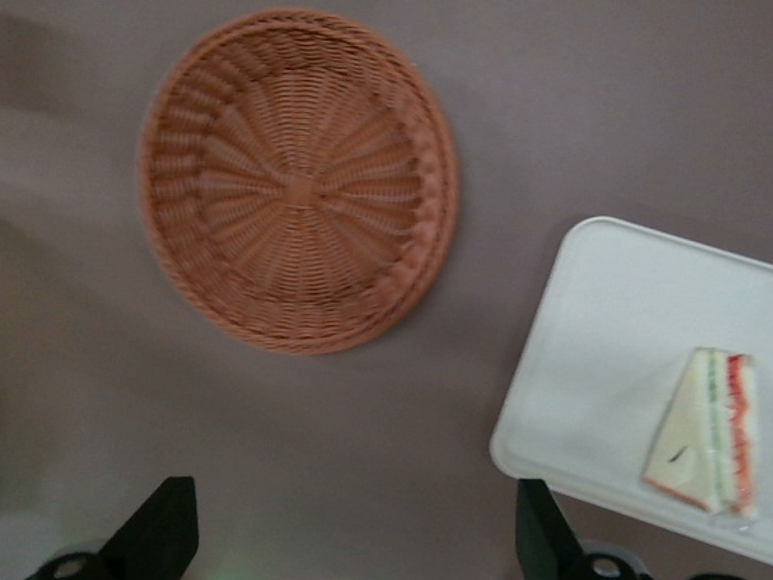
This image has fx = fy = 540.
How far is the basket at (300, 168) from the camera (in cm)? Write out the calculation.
Physical size ≈ 29.0 cm
Edges: (298, 10), (298, 353)
Apparent size = 353 − 10 = 343 px
Depth = focal length × physical size ÷ apparent size = 540 × 29.0 ÷ 343 = 45.7 cm
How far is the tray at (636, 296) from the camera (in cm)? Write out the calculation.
Physical size ≈ 26.8 cm
Edges: (663, 527), (752, 260)
Apparent size = √((752 − 663)² + (527 − 260)²) = 281 px
Depth = focal length × physical size ÷ apparent size = 540 × 26.8 ÷ 281 = 51.5 cm
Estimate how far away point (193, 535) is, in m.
0.152
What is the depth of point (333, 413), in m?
0.570
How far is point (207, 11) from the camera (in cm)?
50.5
